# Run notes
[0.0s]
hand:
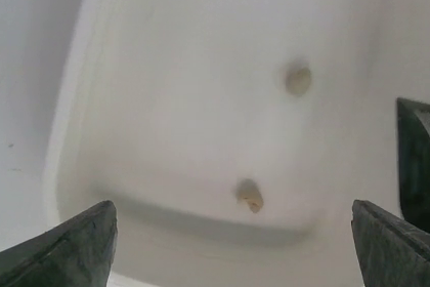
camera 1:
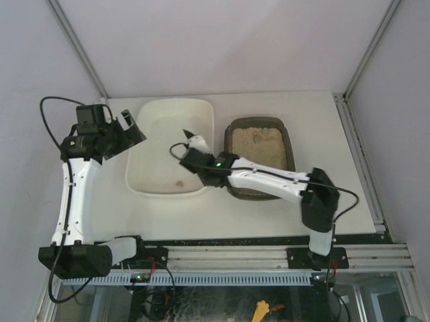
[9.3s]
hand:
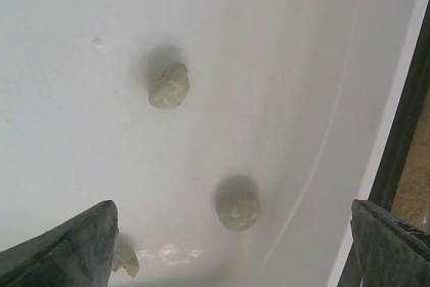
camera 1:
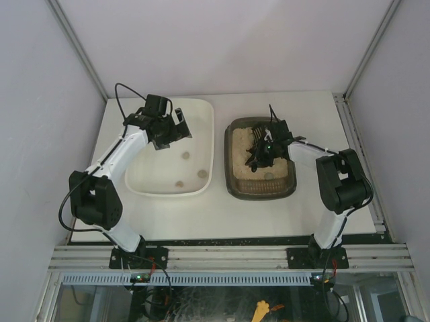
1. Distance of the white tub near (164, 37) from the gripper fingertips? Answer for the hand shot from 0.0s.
271 millimeters from the fingertips.
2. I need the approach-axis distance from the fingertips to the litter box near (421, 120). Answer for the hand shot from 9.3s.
It's 122 millimeters.
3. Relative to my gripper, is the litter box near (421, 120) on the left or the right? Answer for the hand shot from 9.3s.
Right!
